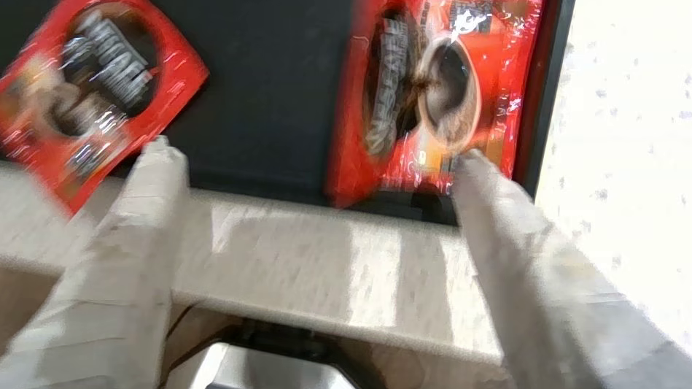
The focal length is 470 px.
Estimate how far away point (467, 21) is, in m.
0.141
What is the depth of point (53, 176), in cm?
17.5
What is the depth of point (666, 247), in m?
0.143
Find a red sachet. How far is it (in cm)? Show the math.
Position in the image: (106, 73)
Edges: (15, 160), (154, 6)
Size in the image = √((154 − 15)² + (160 − 6)²) = 207 px
Actual size ≈ 7.9 cm
Distance from the camera = focal length × actual size ÷ size in the image = 470 × 7.9 ÷ 207 = 17.9 cm
